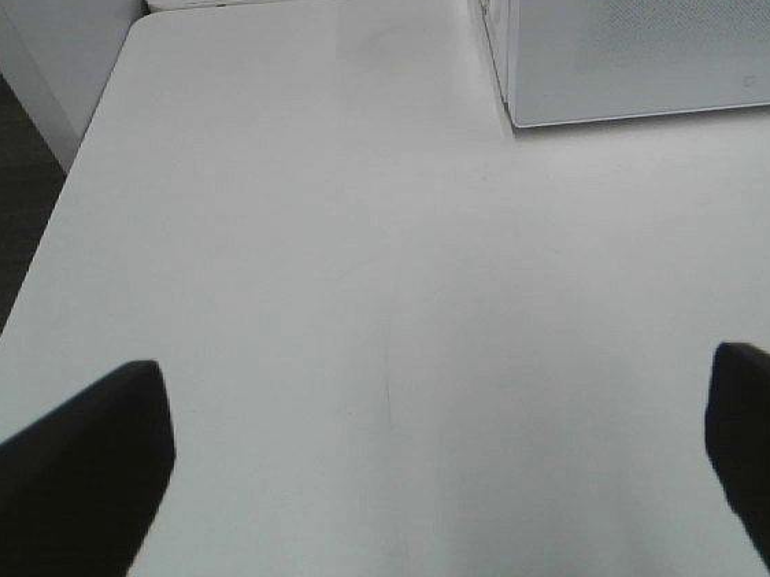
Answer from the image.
How far off are the gripper fingertips from the microwave at column 681, row 15? Answer in a sentence.
Measured at the fingertips, my distance to the microwave at column 681, row 15 is 425 millimetres.
